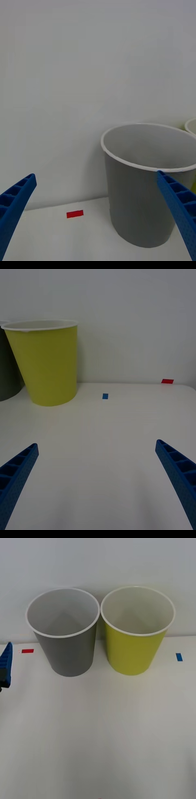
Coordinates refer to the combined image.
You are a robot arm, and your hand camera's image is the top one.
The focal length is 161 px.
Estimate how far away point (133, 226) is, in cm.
33.4
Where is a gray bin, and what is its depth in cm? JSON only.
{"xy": [143, 200], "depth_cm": 28.9}
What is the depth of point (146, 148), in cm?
43.5
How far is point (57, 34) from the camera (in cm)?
32.5
